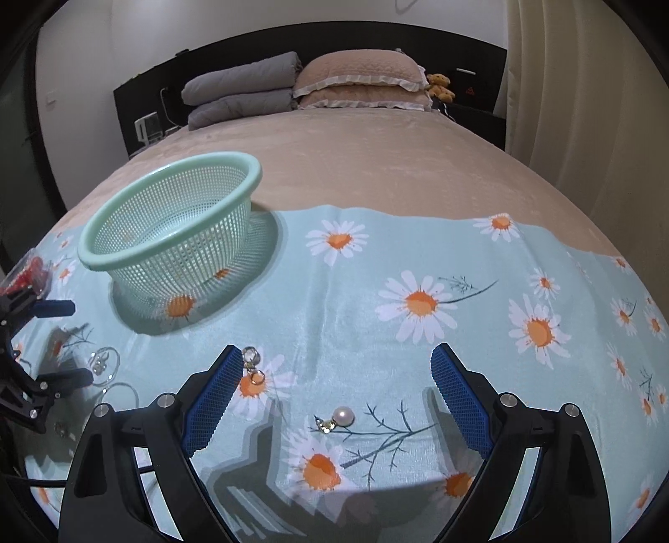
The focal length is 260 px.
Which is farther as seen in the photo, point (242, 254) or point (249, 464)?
point (242, 254)

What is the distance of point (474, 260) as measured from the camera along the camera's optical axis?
0.679 feet

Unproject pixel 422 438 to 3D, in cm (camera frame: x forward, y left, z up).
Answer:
(11.8, -5.0, -9.0)

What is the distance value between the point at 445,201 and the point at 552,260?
0.156m

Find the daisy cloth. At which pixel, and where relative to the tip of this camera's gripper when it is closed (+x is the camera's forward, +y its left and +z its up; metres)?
(376, 272), offset (0.078, -0.034, 0.042)

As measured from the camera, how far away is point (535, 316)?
0.159 m

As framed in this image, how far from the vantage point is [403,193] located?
0.314 metres

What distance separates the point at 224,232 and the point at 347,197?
0.169m

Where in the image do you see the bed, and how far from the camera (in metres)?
(335, 159), 0.420 metres

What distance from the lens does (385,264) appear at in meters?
0.212

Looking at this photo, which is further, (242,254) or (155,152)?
(155,152)

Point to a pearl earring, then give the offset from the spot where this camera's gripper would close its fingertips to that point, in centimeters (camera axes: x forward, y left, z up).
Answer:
(343, 417), offset (0.5, -0.5, -4.4)

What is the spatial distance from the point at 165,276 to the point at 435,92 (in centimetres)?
164.9

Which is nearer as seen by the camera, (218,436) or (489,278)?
(218,436)

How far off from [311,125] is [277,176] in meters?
0.444

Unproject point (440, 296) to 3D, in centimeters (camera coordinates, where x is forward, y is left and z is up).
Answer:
(18.5, -8.2, -1.4)

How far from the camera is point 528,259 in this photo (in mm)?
195

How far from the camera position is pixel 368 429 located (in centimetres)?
12.7

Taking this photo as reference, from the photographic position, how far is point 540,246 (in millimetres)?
209

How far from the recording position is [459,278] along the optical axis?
0.639 ft
